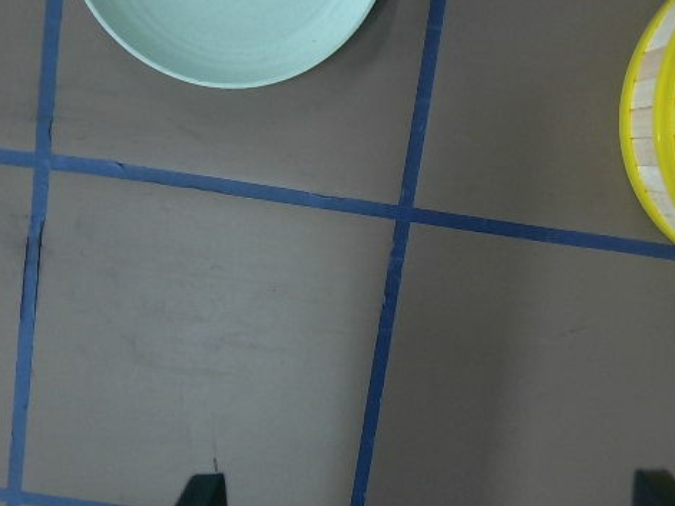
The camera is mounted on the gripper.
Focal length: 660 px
please estimate depth for pixel 330,172
In centimeters, please. Roughly is fine. Tell me briefly.
I'd estimate 44 centimeters.
What depth does the camera see pixel 70,185 at in centimeters? Roughly is fine. Tell me briefly.
Roughly 45 centimeters from the viewpoint.
Range to pixel 447,271 in centimeters? Roughly is fine. Tell me briefly.
That's 45 centimeters.
What depth would a depth sensor at the camera report for pixel 414,217 in centimeters? Roughly is fine. Tell me briefly.
I'd say 44 centimeters.
How much distance separates the camera from pixel 159,165 in centimeters? Roughly is fine. Tell me briefly.
Somewhere near 45 centimeters.
Report the depth value at pixel 364,456. In centimeters, please. Roughly is fine. Tell me briefly.
Looks like 47 centimeters.
So how far away from us is pixel 635,343 in this picture in centimeters? Roughly is fine. Tell me briefly.
Its depth is about 45 centimeters.
